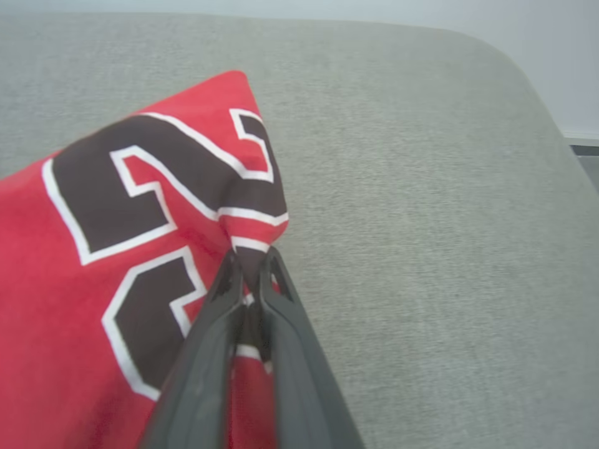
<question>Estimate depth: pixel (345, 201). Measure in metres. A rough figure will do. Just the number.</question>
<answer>0.18</answer>
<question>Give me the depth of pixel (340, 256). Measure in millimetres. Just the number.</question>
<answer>167</answer>
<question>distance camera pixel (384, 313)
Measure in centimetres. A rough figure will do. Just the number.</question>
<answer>16</answer>
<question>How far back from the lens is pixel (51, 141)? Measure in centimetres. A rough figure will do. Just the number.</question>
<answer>16</answer>
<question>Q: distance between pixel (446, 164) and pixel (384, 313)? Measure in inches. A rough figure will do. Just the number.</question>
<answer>5</answer>
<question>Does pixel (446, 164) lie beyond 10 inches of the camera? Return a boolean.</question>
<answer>False</answer>
